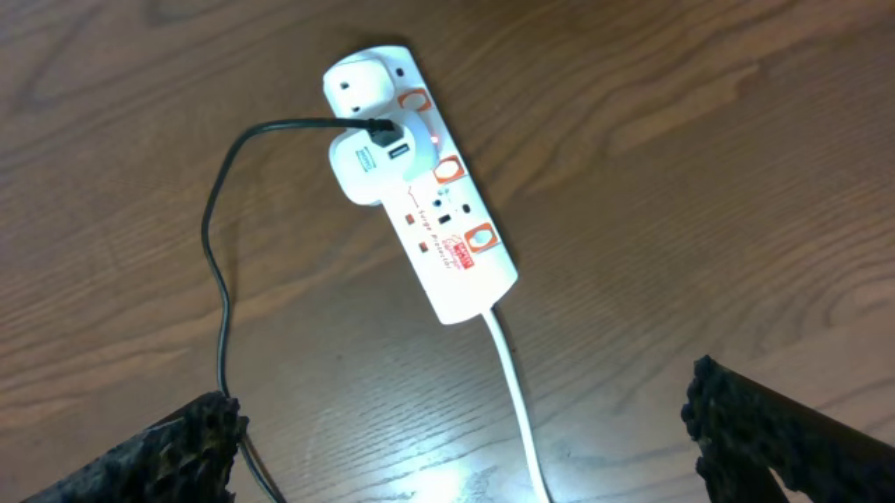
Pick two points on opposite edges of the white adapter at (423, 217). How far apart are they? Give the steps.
Physical size ≈ 20.5 cm
Opposite edges: (344, 57), (473, 317)
Size in the image = sqrt((473 - 344)^2 + (317 - 57)^2) = 290 px
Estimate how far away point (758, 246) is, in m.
0.33
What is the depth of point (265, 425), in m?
0.36
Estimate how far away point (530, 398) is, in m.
0.35
